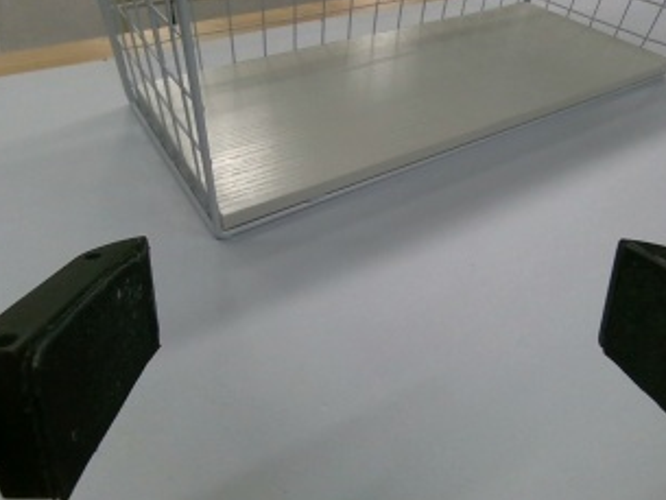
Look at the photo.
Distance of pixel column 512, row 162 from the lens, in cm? Roughly 30.0 cm.
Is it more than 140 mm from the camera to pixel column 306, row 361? Yes.
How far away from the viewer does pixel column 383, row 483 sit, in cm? Roughly 16.4 cm.
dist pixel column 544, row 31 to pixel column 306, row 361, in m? Roughly 0.380 m.
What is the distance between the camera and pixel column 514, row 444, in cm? Roughly 17.5 cm.
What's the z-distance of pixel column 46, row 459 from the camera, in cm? Roughly 6.3 cm.
